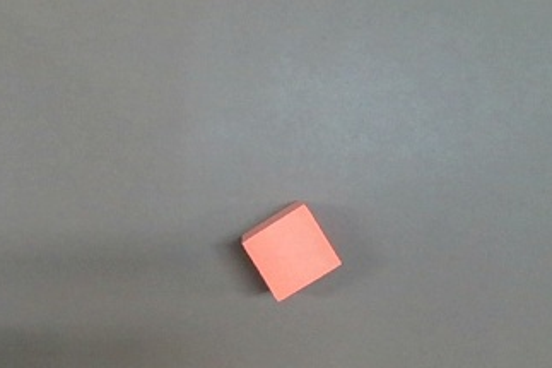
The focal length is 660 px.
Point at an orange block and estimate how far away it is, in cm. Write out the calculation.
Pixel: (291, 252)
Endpoints: (270, 218), (310, 283)
Size in the image = √((310 − 270)² + (283 − 218)²) = 76 px
Physical size ≈ 6.4 cm
Depth = focal length × physical size ÷ size in the image = 660 × 6.4 ÷ 76 = 55.6 cm
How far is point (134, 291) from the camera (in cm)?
62.1
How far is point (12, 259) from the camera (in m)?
0.62
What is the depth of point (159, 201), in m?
0.61
